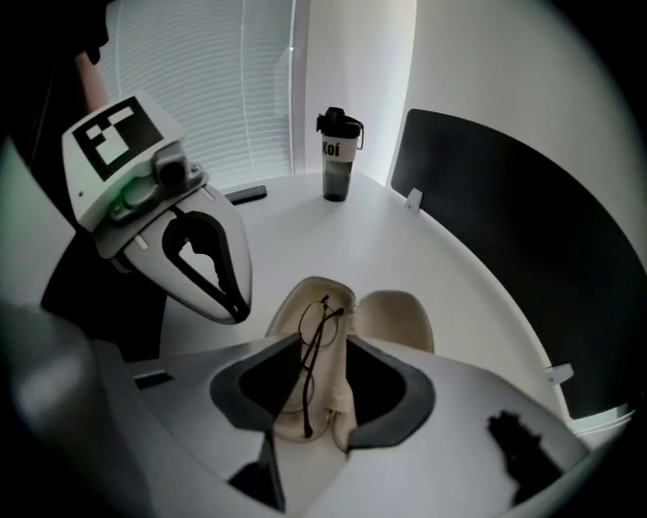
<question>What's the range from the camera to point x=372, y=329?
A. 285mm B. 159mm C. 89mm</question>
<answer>B</answer>
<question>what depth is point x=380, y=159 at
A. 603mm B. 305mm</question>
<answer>A</answer>
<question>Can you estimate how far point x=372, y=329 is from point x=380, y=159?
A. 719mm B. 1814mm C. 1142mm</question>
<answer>A</answer>
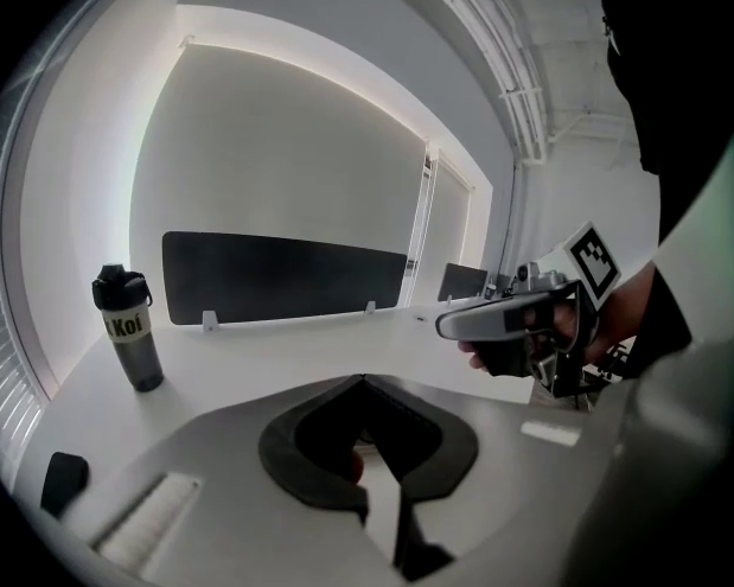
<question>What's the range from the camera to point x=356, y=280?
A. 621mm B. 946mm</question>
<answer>A</answer>
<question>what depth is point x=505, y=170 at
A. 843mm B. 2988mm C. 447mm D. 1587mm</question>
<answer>D</answer>
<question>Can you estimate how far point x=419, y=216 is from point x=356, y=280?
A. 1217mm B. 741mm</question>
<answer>B</answer>
